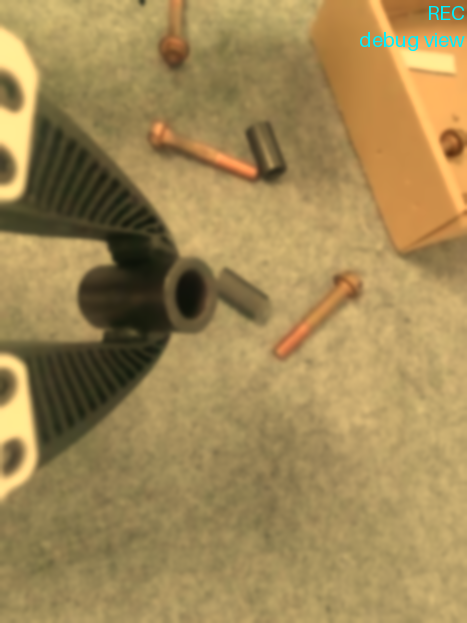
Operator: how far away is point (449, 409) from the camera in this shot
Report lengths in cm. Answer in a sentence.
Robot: The camera is 30.0 cm from point (449, 409).
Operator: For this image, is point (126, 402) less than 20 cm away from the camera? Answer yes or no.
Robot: no
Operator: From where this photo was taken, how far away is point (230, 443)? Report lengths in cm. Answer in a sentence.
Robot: Point (230, 443) sits about 26.7 cm away.
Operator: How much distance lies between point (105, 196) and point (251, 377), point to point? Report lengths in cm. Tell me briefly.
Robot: Somewhere around 19.3 cm.
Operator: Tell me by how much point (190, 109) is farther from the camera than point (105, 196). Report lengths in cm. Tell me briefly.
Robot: 20.4 cm more distance.
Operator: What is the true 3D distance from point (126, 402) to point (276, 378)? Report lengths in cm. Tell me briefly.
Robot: Estimated: 9.4 cm.
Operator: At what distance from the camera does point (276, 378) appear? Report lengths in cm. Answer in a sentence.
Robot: Its depth is about 28.0 cm.
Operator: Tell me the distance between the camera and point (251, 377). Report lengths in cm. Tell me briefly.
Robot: Around 27.7 cm.
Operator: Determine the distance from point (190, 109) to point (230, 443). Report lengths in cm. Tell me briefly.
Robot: ~22.5 cm
